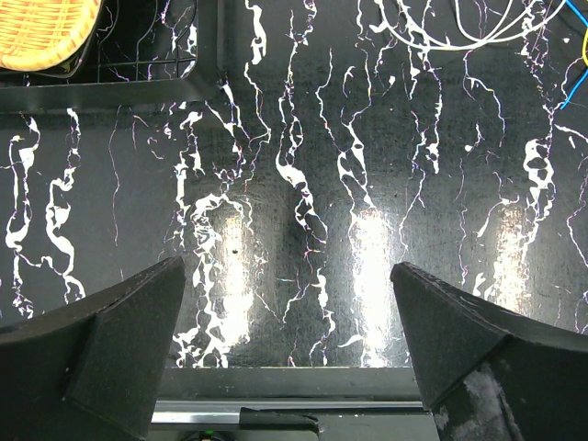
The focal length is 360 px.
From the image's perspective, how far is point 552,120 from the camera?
312 mm

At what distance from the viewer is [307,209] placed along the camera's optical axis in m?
0.320

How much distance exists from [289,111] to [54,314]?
0.883ft

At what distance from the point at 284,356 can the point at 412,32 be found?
31.2cm

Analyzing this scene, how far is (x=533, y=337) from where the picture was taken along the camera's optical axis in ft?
0.241

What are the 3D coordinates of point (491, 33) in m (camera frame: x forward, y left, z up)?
(0.312, -0.173, 0.168)

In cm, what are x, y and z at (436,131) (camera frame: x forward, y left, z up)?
(31.5, -12.5, 8.1)

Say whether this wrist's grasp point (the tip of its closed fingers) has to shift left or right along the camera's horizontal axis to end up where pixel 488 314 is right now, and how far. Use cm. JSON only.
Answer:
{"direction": "right", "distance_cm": 5.2}

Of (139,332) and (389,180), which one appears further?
(389,180)

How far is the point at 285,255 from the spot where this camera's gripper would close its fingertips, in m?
0.173

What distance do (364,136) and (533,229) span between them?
0.171m

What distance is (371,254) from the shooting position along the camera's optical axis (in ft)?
1.048

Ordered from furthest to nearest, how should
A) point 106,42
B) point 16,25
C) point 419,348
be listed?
point 106,42 > point 16,25 > point 419,348

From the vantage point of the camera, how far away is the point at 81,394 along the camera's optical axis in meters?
0.073

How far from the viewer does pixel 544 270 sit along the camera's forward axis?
12.41 inches

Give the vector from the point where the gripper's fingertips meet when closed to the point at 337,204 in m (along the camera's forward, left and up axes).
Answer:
(0.170, -0.040, 0.037)

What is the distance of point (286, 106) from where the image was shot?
31.9 cm

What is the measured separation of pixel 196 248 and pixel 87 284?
0.107 meters

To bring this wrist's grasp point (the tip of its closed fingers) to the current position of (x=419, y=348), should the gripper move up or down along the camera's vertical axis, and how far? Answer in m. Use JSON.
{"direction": "down", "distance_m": 0.024}

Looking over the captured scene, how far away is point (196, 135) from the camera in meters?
0.321

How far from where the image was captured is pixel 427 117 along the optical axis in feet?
1.034

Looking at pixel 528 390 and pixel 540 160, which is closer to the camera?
pixel 528 390

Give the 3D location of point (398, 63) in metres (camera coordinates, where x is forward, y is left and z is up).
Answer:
(0.315, -0.091, 0.142)

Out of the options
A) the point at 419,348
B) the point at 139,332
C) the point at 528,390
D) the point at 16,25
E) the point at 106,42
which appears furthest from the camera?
the point at 106,42

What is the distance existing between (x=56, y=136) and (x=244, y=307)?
0.233 meters

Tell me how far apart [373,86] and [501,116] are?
11.6 cm

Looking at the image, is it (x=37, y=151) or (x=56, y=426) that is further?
(x=37, y=151)
